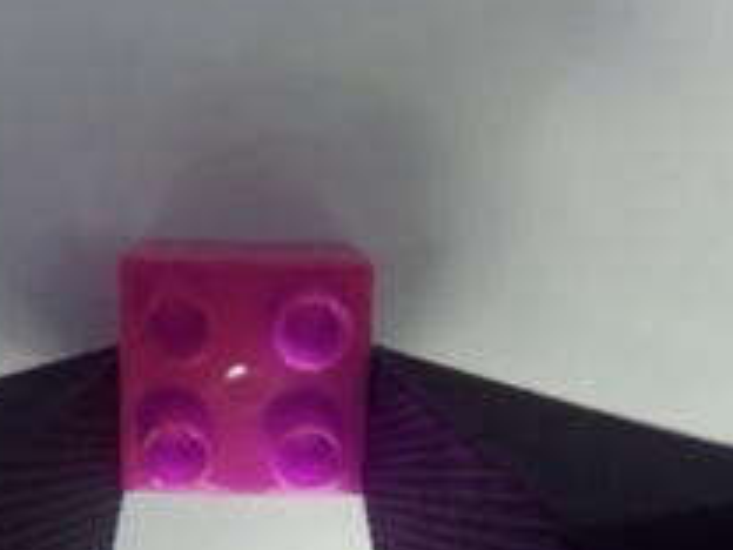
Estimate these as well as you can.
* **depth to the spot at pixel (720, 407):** 131 mm.
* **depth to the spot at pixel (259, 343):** 96 mm.
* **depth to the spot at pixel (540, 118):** 118 mm.
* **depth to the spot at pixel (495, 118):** 117 mm.
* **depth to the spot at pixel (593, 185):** 121 mm.
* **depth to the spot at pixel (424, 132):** 116 mm.
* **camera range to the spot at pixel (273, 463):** 98 mm.
